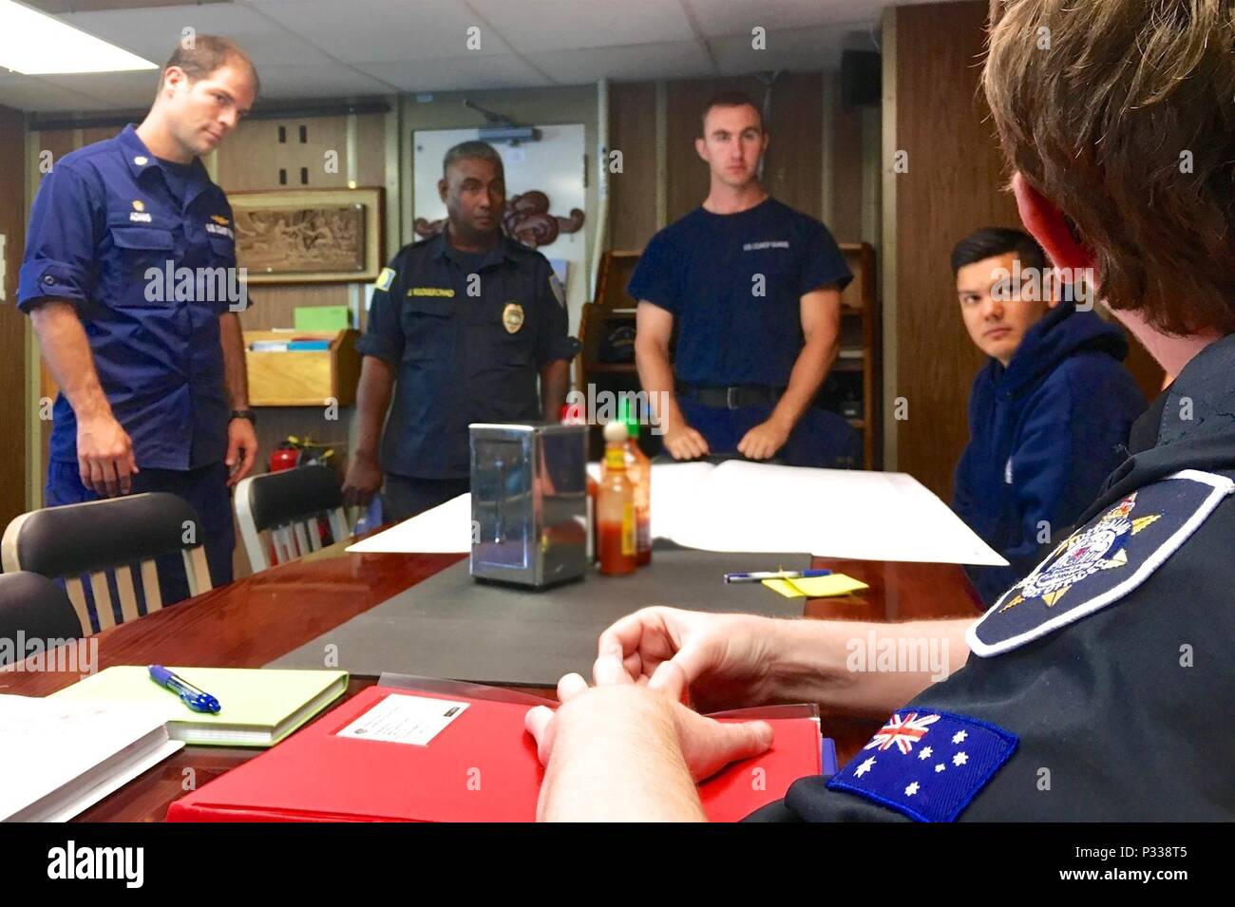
Query: Camera-to-blue pen at pixel [773, 576] range in meters?
Result: 1.40 meters
Query: How far apart, point to point, are the rolled-up sleeve at pixel [61, 242] and the blue pen at pixel [773, 576] in meters?
Result: 1.47 meters
Query: Along the viewing direction, how far away is the hot sauce bottle at pixel [640, 483] in meters?
Result: 1.35 meters
Query: Can you estimate how far the hot sauce bottle at pixel [640, 483] is from the chrome napkin dispenser at pixel [529, 502] in meters?
Result: 0.13 meters
Query: The rolled-up sleeve at pixel [61, 242] and the yellow sticky note: which is further from the camera?
Result: The rolled-up sleeve
Query: Determine whether the spot at pixel [474, 276] or the spot at pixel [508, 542] is closer to the camera.
Result: The spot at pixel [508, 542]
Query: From the viewpoint of this shot, is the chrome napkin dispenser under 3 meters away? Yes or no?
Result: Yes
